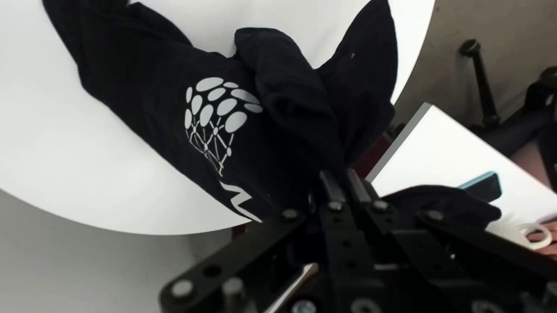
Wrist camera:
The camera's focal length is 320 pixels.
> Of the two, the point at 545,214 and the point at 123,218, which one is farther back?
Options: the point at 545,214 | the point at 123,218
the point at 545,214
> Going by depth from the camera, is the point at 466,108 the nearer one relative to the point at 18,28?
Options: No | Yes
No
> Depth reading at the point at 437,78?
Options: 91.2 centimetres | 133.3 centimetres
133.3 centimetres
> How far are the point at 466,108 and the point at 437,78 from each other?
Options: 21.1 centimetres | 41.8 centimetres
21.1 centimetres
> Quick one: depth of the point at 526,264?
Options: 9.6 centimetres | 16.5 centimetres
9.6 centimetres
